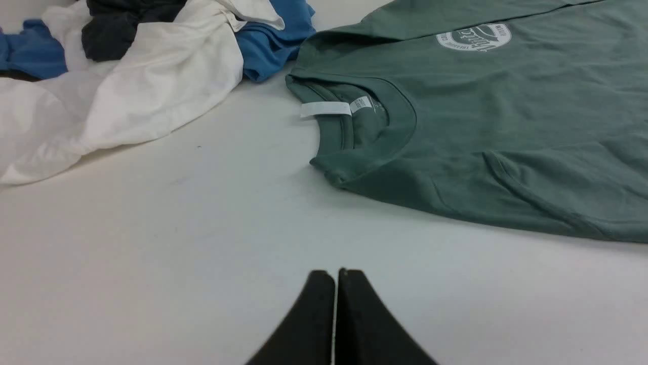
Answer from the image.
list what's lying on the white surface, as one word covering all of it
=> Clothes
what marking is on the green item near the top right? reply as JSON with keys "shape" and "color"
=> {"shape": "round", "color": "white"}
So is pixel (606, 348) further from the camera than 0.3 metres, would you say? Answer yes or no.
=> no
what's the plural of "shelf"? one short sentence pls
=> The plural of "shelf" is "shelves".
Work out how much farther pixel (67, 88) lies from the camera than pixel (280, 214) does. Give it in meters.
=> 0.116 metres
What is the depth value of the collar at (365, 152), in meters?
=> 0.379 metres
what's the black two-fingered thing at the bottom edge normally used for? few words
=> Gripping and picking up objects
